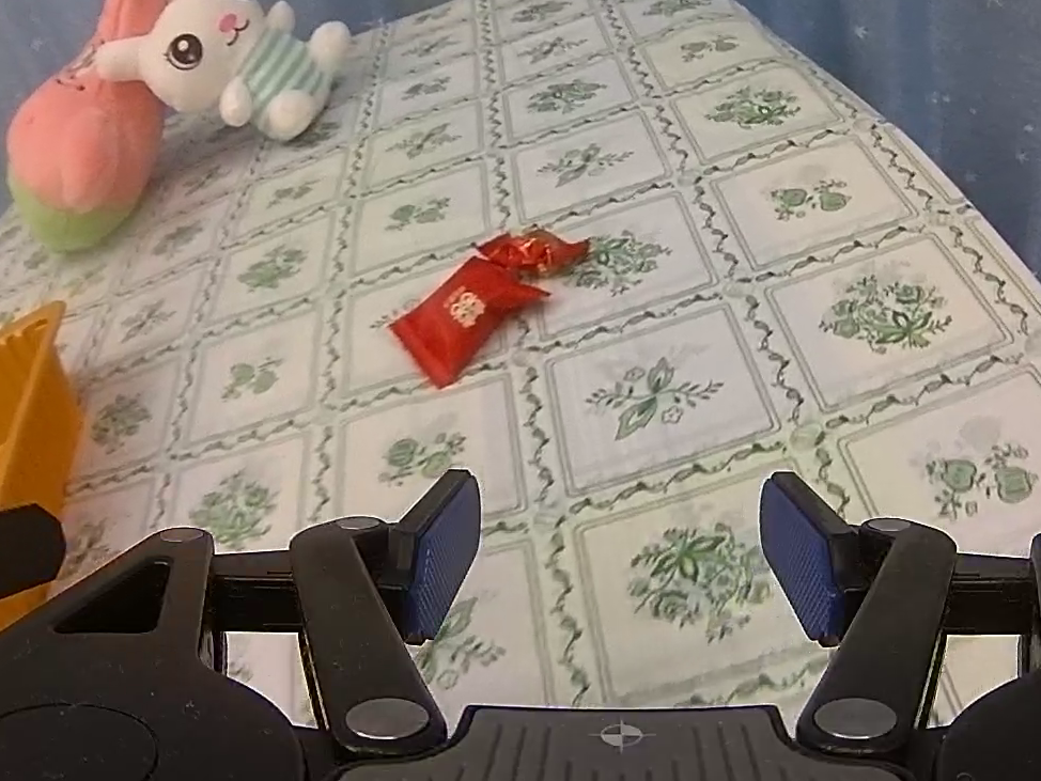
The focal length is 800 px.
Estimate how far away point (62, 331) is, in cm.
48.2
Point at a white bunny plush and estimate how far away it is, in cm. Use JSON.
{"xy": [215, 47], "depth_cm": 52.8}
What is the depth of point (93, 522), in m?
0.344
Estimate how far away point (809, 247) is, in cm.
36.1
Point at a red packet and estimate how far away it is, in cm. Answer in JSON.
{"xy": [464, 312], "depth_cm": 35.8}
